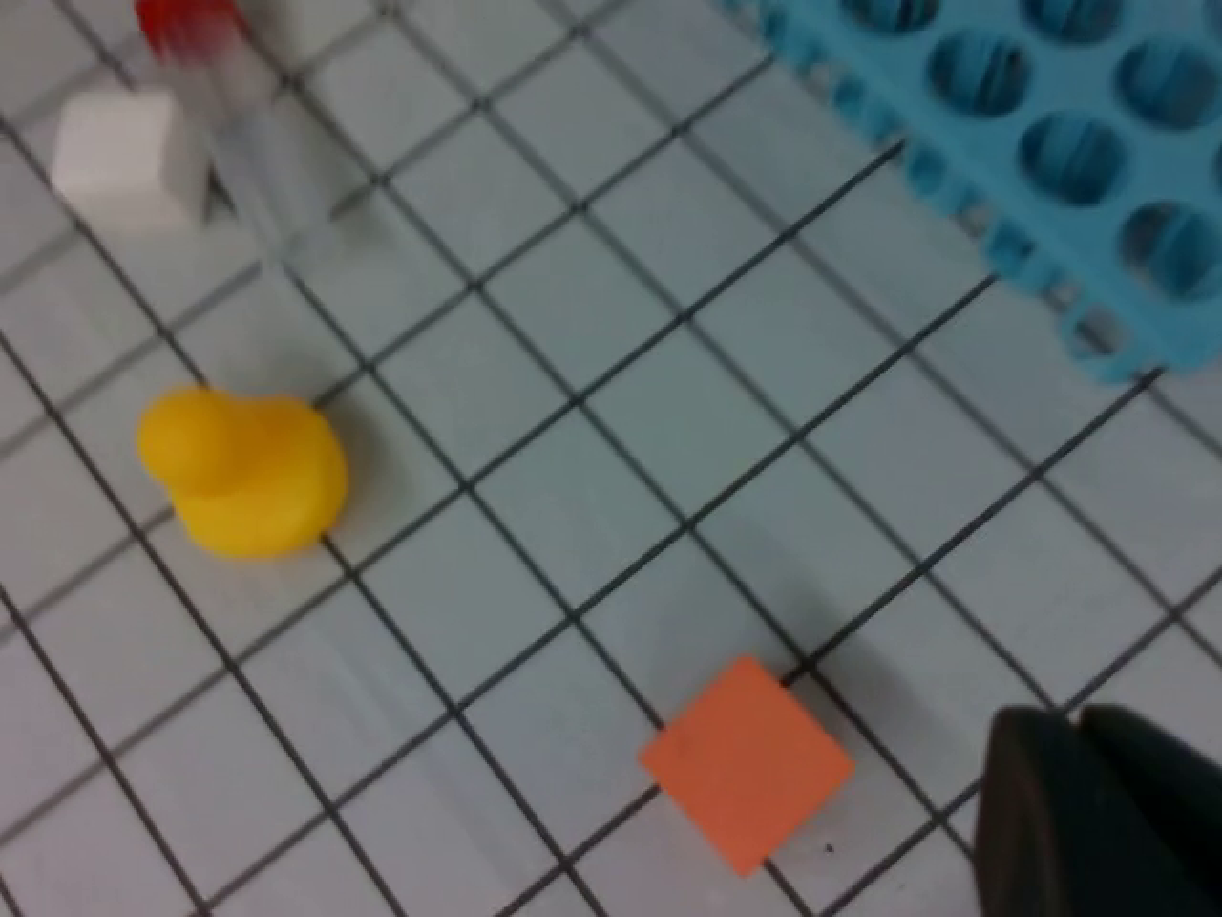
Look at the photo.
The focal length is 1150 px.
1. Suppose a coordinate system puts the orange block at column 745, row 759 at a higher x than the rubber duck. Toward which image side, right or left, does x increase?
Right
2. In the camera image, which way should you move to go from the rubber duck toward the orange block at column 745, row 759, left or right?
Right
